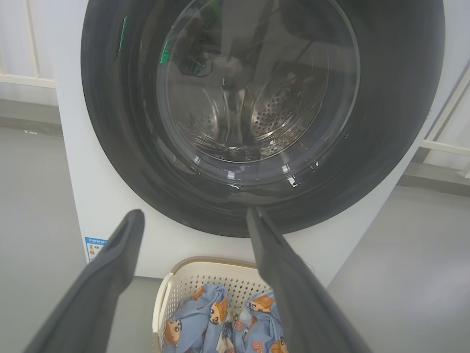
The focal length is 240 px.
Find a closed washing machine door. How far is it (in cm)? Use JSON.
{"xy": [393, 122], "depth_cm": 34.5}
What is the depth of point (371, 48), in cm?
31.1
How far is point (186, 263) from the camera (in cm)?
51.0
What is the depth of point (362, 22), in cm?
29.6
